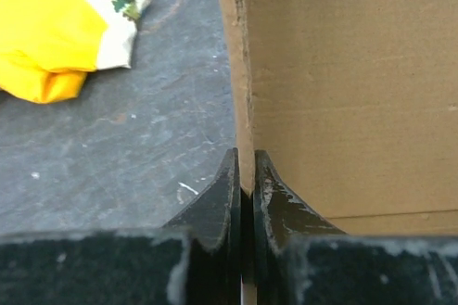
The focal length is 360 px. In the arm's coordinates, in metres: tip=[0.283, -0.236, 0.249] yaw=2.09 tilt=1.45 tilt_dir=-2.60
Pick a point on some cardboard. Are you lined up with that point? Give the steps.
Cardboard: at (382, 11)
Where the gripper would land, going straight down: (289, 264)
Error right in the picture ≈ 0.064 m
Error up in the picture ≈ 0.057 m
Picture right, in the arm's axes = (cos(yaw), sin(yaw)) = (cos(2.09), sin(2.09)) = (-0.496, 0.868)
Picture up, in the arm's axes = (-sin(yaw), cos(yaw)) = (-0.868, -0.496)
Move = error right × picture right + error up × picture up = 0.064 × (-0.496, 0.868) + 0.057 × (-0.868, -0.496) = (-0.081, 0.027) m
New position = tip + move = (0.283, -0.236) + (-0.081, 0.027) = (0.202, -0.209) m
Distance to move = √((-0.081)² + 0.027²) = 0.085 m
Lined up (within 0.02 m)? 0.085 ≥ 0.02, so no
